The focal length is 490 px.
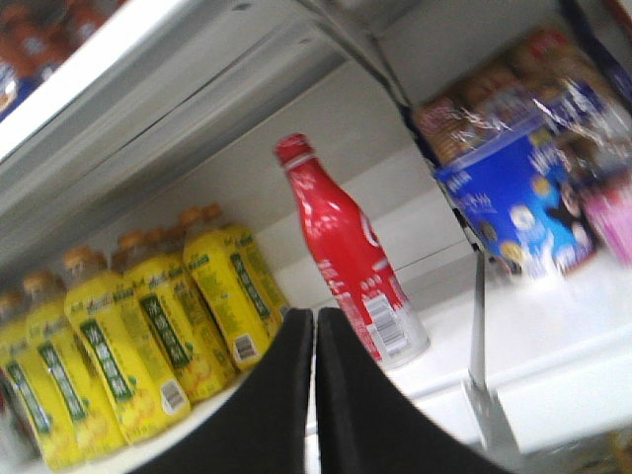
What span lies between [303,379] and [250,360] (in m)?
0.527

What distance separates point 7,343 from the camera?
53.5cm

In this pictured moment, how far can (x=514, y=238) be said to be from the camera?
0.367 meters

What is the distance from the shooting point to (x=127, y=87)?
1.096 ft

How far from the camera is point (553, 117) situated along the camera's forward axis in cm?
43.1

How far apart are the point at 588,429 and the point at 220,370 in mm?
411

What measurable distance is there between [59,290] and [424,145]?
429 millimetres

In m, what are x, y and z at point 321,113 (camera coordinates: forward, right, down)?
(0.645, 0.006, -0.143)

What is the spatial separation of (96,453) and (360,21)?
0.539 m

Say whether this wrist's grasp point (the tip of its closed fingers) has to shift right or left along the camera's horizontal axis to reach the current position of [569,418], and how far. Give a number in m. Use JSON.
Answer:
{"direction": "right", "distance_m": 0.122}

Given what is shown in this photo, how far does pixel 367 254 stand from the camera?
0.359 metres

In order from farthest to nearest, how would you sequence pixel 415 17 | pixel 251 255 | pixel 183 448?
pixel 251 255 → pixel 415 17 → pixel 183 448

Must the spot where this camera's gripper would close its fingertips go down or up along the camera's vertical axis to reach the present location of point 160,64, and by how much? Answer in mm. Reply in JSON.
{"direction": "up", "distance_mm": 134}

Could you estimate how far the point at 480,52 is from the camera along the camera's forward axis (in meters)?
0.573

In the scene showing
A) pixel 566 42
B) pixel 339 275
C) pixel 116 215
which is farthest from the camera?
pixel 116 215

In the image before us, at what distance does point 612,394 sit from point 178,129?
1.438ft

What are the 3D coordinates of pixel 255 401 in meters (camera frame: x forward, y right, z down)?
(0.076, -0.010, 0.028)

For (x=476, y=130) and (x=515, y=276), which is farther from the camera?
(x=476, y=130)

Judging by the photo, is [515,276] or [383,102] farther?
[383,102]

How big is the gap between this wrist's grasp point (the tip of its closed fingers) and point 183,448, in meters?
0.060

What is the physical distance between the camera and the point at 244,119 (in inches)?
25.35

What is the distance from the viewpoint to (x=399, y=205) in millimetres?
636

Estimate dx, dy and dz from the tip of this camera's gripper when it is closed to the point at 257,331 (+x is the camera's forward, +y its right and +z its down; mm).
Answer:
(468, -72, 102)

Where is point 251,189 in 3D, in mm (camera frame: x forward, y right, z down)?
(699, -94, -47)

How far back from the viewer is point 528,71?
0.485 m

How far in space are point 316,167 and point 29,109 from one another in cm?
19.0

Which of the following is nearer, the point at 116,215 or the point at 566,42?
the point at 566,42
